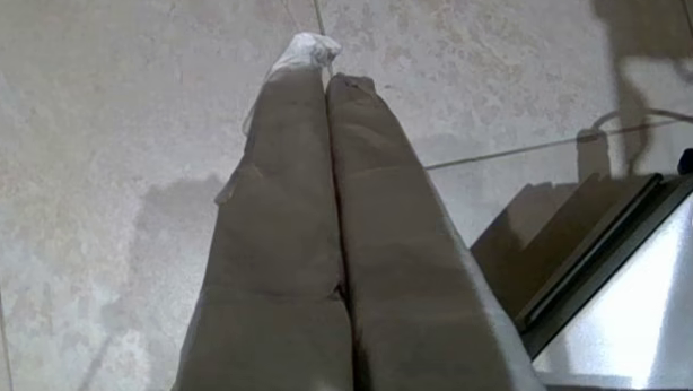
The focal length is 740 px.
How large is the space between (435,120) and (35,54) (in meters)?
0.394

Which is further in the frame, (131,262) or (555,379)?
(131,262)

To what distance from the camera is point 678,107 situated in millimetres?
721

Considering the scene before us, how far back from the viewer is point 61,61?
0.684m

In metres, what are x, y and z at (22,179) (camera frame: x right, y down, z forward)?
(-0.312, -0.015, 0.672)

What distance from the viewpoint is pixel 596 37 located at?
722mm

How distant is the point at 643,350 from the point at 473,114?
315mm

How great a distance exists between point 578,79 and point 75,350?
534 mm

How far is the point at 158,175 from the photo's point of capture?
0.683m

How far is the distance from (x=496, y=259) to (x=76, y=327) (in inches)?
15.37

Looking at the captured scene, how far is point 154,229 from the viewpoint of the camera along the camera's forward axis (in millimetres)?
678

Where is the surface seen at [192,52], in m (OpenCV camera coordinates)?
(-0.151, -0.140, 0.694)

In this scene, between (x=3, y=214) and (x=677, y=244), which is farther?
(x=3, y=214)

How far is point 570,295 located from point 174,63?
16.56 inches

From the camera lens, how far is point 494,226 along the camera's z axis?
701mm

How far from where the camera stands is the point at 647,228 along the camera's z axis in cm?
45.0

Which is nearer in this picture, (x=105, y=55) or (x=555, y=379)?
(x=555, y=379)

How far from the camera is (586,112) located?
715mm

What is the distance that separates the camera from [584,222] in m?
0.705

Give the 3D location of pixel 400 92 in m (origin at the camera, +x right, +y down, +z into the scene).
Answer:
(0.048, -0.100, 0.707)

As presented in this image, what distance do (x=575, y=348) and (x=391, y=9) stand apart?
0.384 m
